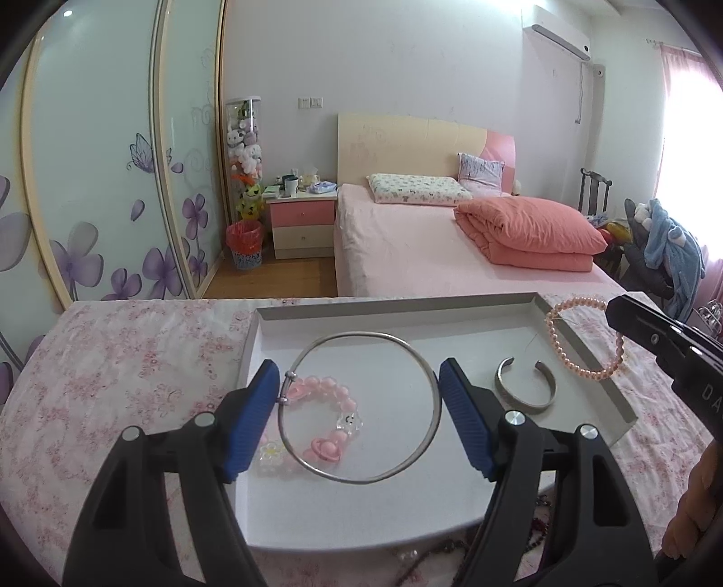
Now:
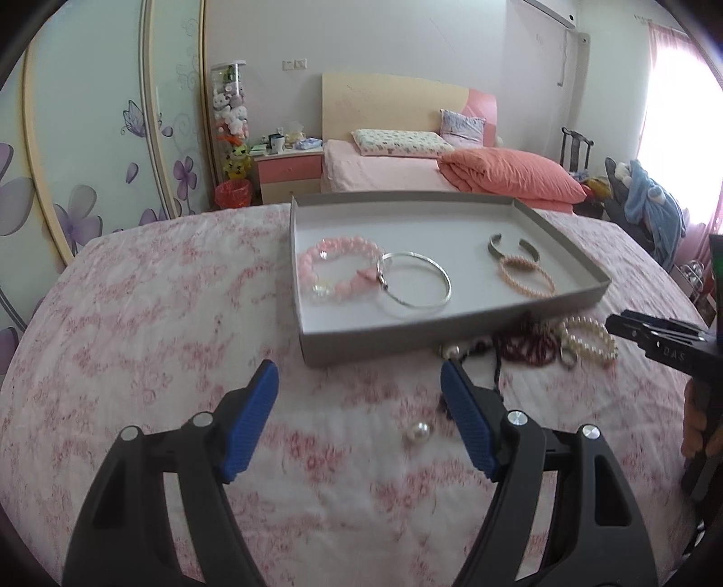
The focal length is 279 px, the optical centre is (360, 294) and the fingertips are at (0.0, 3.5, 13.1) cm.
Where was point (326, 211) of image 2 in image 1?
[301, 325]
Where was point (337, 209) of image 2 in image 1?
[315, 322]
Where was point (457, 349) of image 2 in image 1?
[415, 552]
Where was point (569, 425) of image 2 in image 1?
out of view
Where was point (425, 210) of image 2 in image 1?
[422, 323]
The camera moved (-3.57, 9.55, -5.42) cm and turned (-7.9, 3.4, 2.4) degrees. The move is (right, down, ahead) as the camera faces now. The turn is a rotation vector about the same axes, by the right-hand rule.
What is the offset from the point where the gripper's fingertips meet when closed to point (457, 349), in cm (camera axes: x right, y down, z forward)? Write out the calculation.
Match in image 1: (415, 552)
Lens distortion: too large to triangulate
Depth by eye ≈ 18.2 cm
Right of the camera ≈ 6.8 cm
Down from the camera ≈ 3.8 cm
From the fingertips = (right, down, depth) - fingertips = (6.8, 3.8, 18.2) - (0.0, 3.5, 13.1) = (6.8, 0.3, 5.1) cm
Is that point where the fingertips would close? no
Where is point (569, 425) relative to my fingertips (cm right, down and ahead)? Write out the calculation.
Match in image 1: out of view, so can't triangulate
Depth by eye ≈ 13.9 cm
Right of the camera ≈ 14.9 cm
Down from the camera ≈ 9.3 cm
From the fingertips = (right, down, depth) - fingertips = (14.9, 9.3, 13.9) - (0.0, 3.5, 13.1) = (14.9, 5.8, 0.8) cm
Is that point where the fingertips would close? no
